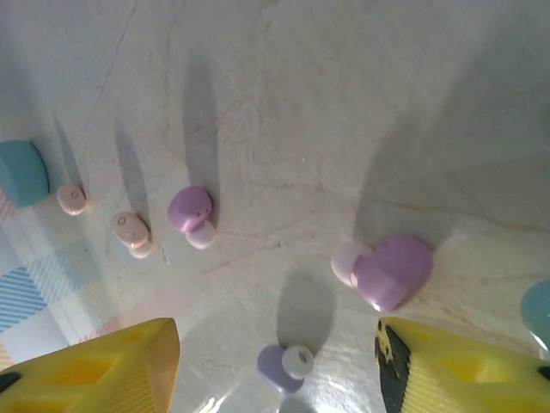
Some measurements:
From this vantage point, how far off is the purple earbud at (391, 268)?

Approx. 3.3 inches

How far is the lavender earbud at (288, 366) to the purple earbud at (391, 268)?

Approx. 2.8 inches

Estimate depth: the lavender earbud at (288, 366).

Approx. 5.2 inches

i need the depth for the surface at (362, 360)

Approx. 4.6 inches

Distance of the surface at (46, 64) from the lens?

Approx. 7.4 inches

